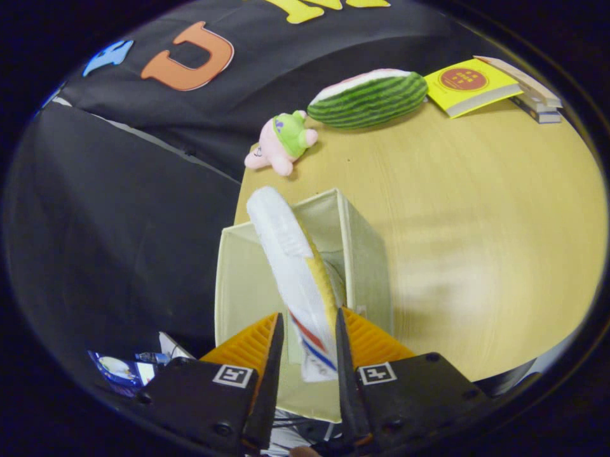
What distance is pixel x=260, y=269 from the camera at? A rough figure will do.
13 inches
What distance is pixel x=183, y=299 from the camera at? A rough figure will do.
32 inches
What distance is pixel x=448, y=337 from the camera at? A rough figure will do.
8 inches
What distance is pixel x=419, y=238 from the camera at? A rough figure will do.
11 inches
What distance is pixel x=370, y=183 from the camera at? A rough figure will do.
15 inches
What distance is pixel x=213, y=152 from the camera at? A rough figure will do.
30 inches
